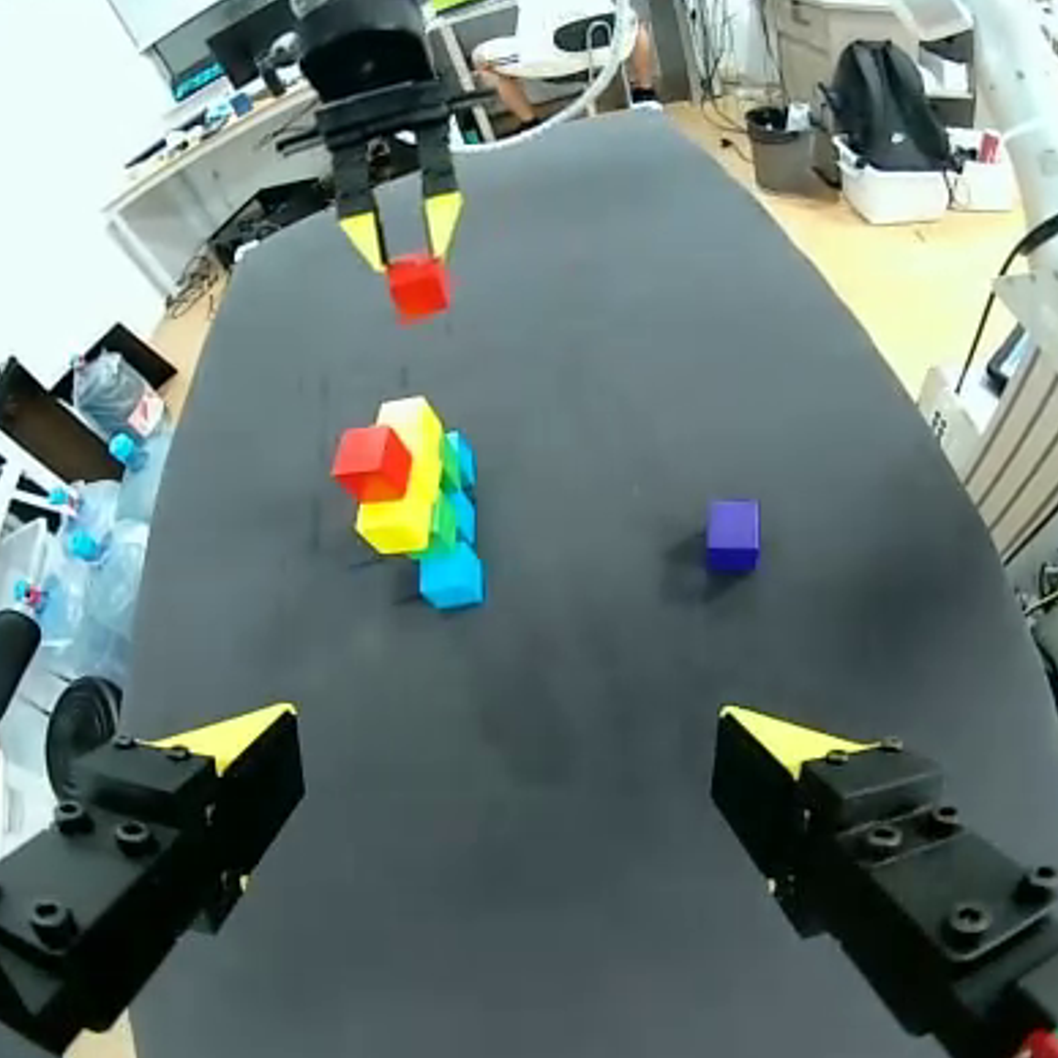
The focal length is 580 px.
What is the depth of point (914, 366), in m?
1.162
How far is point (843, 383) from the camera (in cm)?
36.3
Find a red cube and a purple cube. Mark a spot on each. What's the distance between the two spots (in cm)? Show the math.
Red cube: pixel (372, 464), depth ≈ 29.1 cm
Purple cube: pixel (734, 522), depth ≈ 30.8 cm
Offset in the image plane ≈ 20.1 cm
Depth offset = 30.8 - 29.1 = 1.7 cm
Total distance = sqrt(offset in the image plane^2 + depth offset^2) = sqrt(20.1^2 + 1.7^2) = 20.2 cm
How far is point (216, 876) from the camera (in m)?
0.062
